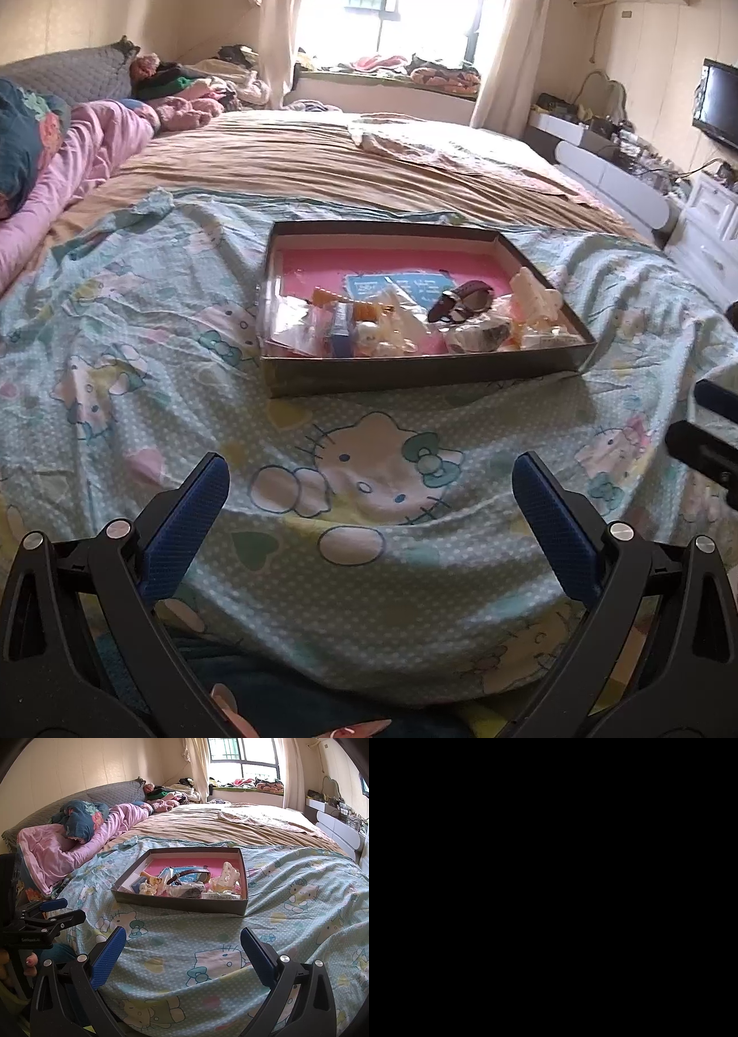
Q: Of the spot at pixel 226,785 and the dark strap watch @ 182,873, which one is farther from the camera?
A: spot at pixel 226,785
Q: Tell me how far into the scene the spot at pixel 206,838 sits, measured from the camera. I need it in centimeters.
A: 59.3
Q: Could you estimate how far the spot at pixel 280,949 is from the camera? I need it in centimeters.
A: 16.7
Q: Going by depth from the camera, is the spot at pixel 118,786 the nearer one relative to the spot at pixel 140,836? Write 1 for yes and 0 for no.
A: 0
